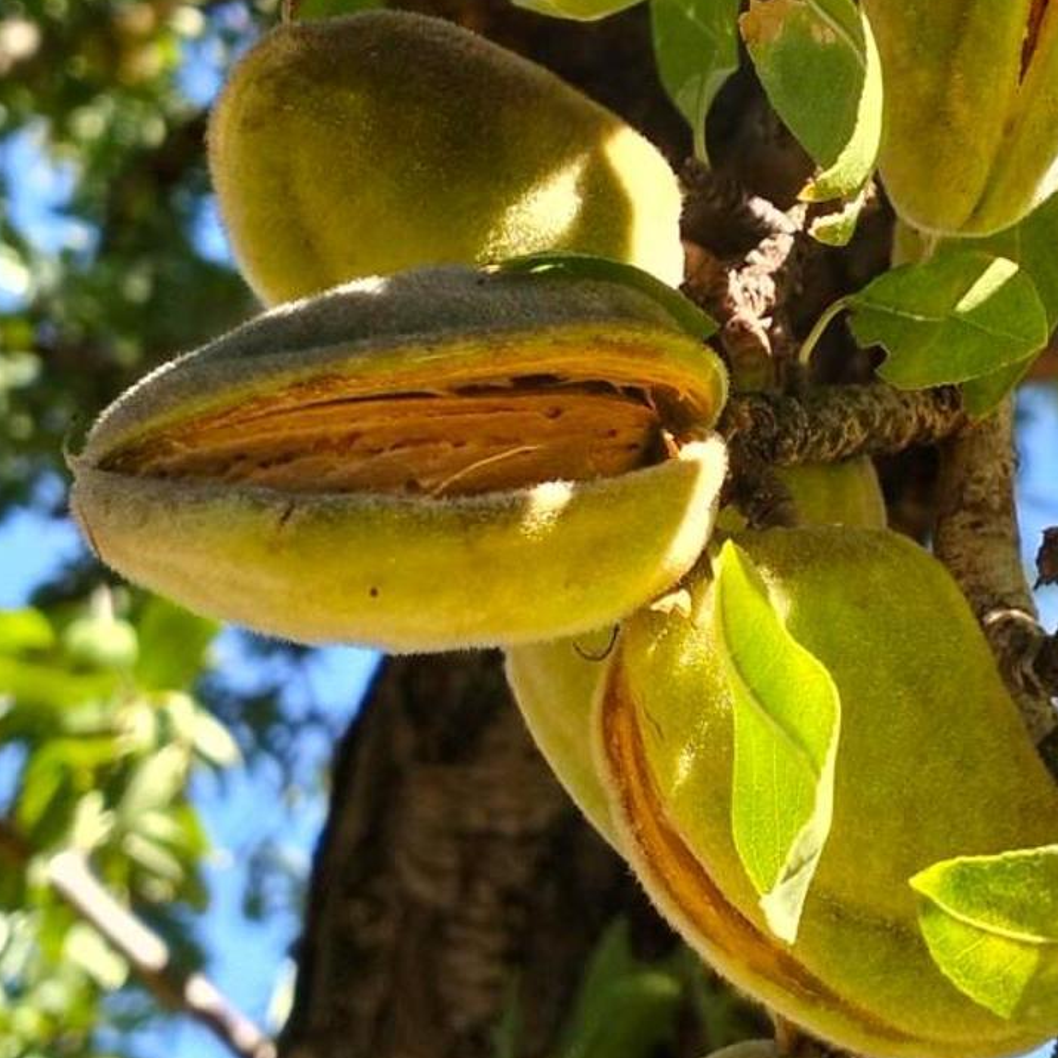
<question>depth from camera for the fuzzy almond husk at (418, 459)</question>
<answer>31.3 cm</answer>
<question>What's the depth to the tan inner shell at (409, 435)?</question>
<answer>31.4 cm</answer>
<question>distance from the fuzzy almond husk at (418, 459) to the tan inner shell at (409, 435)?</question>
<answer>0.2 cm</answer>
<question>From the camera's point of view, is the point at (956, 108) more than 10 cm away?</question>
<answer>yes</answer>
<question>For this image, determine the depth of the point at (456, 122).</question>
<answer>34.5 cm</answer>
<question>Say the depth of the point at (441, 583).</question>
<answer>29.7 cm</answer>
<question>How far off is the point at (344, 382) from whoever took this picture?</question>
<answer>30.3 cm</answer>
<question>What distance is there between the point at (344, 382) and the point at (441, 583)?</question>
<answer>1.7 cm</answer>
